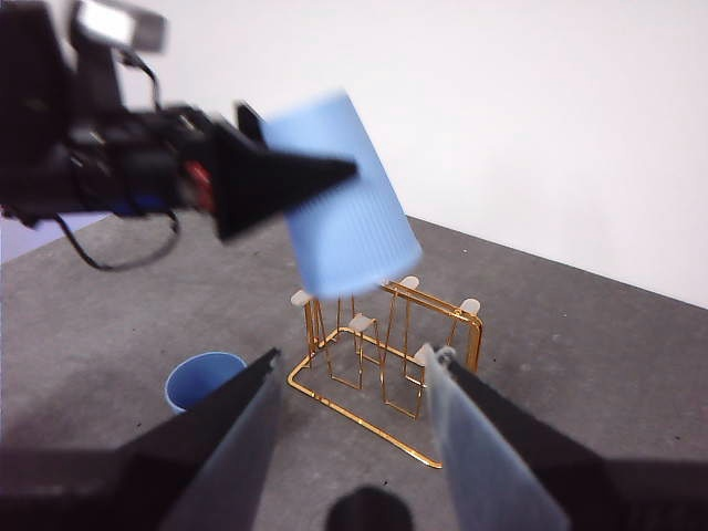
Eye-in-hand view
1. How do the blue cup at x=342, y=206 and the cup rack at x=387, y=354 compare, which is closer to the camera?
blue cup
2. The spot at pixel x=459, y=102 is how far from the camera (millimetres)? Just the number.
832
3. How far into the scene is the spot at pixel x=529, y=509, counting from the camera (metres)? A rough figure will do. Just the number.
0.08
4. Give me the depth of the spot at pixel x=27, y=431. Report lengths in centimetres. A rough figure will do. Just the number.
58
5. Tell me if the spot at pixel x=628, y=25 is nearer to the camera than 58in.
yes
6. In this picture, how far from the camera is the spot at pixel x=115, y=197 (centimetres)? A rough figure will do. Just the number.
29
